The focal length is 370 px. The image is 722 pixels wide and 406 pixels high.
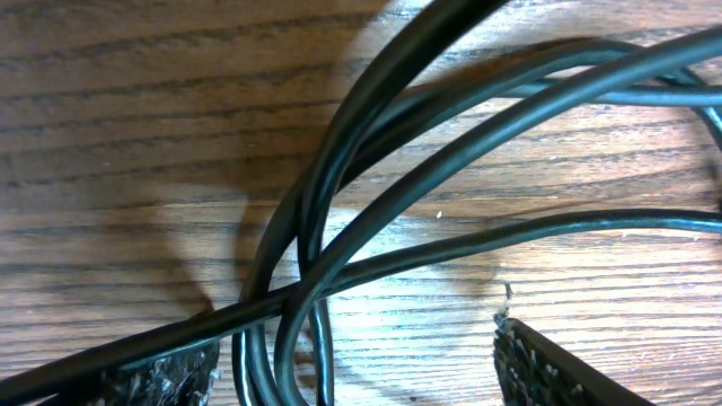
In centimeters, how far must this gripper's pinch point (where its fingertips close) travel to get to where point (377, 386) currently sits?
3.4

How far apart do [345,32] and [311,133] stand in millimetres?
20

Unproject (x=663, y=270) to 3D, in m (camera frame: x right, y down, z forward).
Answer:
(0.090, 0.020, 0.108)

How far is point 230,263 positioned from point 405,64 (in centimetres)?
5.9

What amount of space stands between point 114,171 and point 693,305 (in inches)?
6.64

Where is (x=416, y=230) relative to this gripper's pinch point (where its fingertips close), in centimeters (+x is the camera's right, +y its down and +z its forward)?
(1.4, -2.7, -0.6)

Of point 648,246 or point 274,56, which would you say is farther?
point 648,246

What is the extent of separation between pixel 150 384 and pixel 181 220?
3.2 cm

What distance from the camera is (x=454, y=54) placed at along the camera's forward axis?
7.0cm

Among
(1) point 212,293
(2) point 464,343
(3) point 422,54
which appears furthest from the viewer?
(2) point 464,343

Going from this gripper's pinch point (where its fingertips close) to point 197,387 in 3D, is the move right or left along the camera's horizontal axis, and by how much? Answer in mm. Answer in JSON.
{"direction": "left", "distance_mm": 37}

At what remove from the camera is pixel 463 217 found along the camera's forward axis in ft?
0.294

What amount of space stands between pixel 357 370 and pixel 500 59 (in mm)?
94

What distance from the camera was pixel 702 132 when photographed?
8.7cm

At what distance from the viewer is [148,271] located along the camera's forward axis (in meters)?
0.085

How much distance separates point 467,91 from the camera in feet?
0.234

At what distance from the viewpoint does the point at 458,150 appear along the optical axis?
0.075 m

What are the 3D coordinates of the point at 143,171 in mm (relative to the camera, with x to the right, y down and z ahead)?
(-44, -6, 74)

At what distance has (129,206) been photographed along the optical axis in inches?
3.03

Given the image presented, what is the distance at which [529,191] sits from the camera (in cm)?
8.8

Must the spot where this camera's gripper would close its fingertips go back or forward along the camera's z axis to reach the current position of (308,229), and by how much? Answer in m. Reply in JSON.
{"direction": "back", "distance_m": 0.018}

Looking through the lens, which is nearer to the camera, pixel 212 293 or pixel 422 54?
pixel 422 54

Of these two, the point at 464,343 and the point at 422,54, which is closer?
the point at 422,54

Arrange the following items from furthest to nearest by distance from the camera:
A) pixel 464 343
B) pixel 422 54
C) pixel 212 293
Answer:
pixel 464 343 → pixel 212 293 → pixel 422 54

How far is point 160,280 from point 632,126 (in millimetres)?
116

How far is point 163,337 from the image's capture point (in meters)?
0.074

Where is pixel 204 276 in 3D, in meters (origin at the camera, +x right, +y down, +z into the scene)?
(-0.038, 0.018, 0.088)
